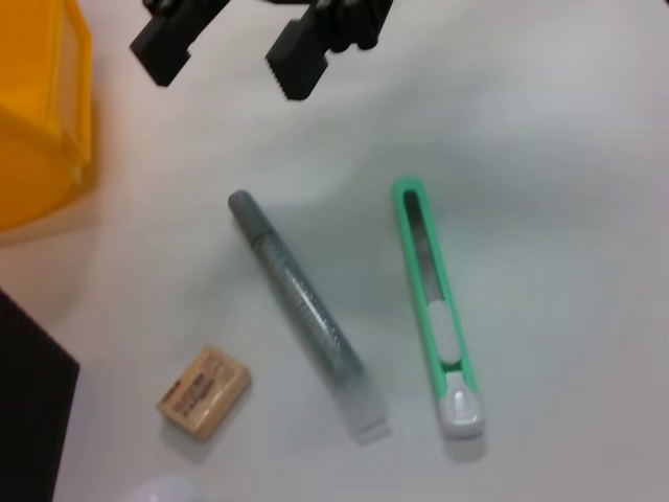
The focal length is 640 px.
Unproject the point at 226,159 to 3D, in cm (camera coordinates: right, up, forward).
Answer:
(-5.5, 5.1, 34.4)

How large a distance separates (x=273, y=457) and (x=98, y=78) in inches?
10.59

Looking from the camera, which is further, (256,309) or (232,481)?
(256,309)

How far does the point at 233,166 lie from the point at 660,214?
208mm

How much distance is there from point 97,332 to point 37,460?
6.5 centimetres

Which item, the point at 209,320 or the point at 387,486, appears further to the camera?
the point at 209,320

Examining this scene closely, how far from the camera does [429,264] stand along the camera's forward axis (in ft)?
0.93

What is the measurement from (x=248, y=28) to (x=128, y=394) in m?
0.25

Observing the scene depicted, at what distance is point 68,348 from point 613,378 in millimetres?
229

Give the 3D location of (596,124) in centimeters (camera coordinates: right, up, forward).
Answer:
(13.6, 6.5, 32.5)

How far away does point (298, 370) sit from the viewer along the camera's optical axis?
26.7 centimetres

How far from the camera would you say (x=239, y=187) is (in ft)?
1.09

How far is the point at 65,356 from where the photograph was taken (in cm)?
26.9

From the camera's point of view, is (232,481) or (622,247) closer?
(232,481)

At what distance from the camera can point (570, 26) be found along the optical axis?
1.216 ft

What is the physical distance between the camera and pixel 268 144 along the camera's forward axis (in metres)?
0.35

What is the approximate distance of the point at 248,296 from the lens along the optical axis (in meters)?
0.29

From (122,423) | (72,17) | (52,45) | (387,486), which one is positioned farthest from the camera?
(72,17)

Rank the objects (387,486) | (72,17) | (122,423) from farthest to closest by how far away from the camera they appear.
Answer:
1. (72,17)
2. (122,423)
3. (387,486)

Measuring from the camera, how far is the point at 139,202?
0.33 meters

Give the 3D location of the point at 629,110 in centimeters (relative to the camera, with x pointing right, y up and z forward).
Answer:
(15.4, 7.3, 32.7)

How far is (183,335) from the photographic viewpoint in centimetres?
28.4

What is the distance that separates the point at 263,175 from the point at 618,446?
0.20 m
